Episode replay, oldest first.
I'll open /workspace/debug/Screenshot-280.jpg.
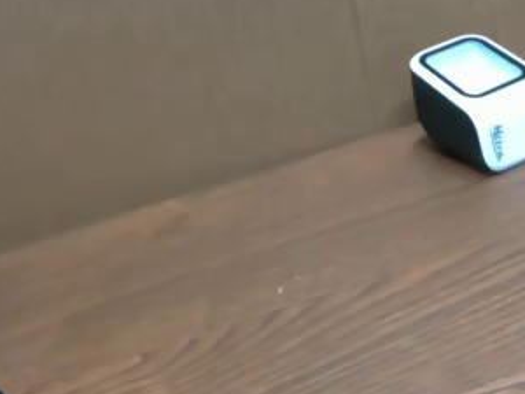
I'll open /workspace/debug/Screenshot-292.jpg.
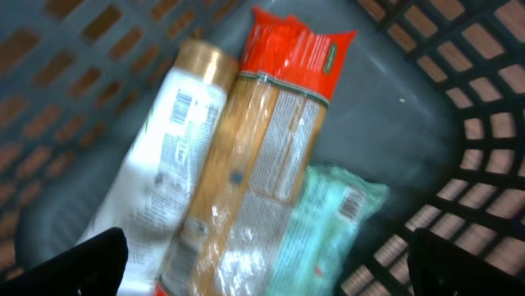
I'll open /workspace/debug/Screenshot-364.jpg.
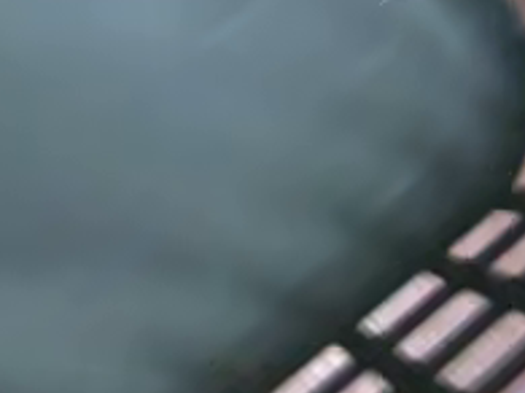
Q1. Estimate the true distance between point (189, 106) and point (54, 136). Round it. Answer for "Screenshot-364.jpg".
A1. Estimated: 5 cm.

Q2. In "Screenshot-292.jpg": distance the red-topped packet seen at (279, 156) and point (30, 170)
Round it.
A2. I get 18 cm.

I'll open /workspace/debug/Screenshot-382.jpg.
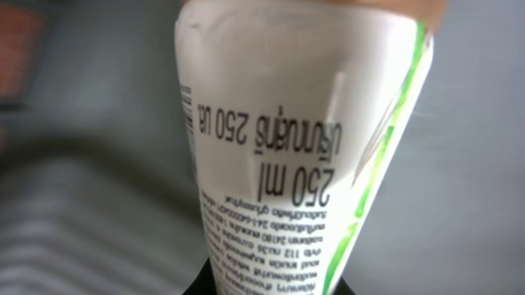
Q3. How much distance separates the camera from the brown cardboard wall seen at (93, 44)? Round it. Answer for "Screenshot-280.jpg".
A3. The camera is 56 cm from the brown cardboard wall seen at (93, 44).

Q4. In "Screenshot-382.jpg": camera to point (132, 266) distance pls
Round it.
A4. Around 15 cm.

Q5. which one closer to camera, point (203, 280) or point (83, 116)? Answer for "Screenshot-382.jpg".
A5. Point (203, 280) is closest.

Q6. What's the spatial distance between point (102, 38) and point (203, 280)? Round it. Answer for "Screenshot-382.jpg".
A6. The distance is about 11 cm.

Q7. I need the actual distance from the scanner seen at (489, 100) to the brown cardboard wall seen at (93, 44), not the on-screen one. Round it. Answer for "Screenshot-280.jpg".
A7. It comes to 37 cm.

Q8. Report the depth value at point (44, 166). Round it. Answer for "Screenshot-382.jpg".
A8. Somewhere near 13 cm.

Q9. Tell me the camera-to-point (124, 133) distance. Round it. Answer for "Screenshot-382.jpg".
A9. Somewhere near 13 cm.

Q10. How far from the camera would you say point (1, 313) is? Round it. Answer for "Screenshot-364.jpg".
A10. Maybe 28 cm.

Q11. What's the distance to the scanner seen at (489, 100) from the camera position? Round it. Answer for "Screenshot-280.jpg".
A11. 46 cm or so.

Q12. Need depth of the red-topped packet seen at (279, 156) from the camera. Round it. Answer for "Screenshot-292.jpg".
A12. Depth: 20 cm.

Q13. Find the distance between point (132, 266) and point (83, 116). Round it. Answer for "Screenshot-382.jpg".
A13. About 9 cm.

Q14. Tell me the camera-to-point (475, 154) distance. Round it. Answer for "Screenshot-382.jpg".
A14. Its depth is about 11 cm.

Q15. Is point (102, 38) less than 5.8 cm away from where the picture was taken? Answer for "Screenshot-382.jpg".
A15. no

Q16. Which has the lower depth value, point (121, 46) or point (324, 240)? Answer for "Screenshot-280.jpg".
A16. It looks like point (324, 240) is nearer.

